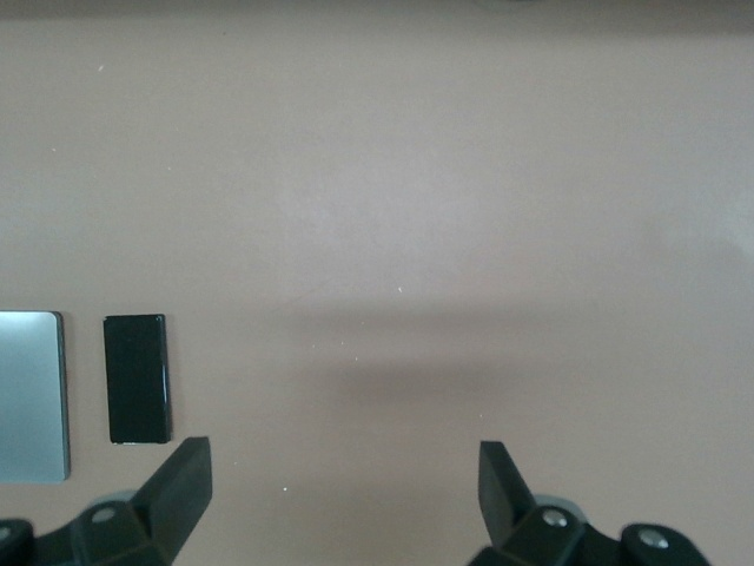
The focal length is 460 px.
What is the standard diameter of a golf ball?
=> About 43 mm
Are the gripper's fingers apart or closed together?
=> Apart
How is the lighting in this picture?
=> The lighting is dim and uneven, with soft reflections on the surface.
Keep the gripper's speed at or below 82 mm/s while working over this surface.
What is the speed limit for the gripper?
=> 82 mm/s
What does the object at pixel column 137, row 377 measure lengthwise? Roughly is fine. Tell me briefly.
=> Approximately 156mm.
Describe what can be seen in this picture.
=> A black rectangular object and part of a silvery flat object lie on a plain beige-grey surface, with two dark gripper fingers at the bottom edge.
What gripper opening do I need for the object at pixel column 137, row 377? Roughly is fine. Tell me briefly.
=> Something like 75mm.
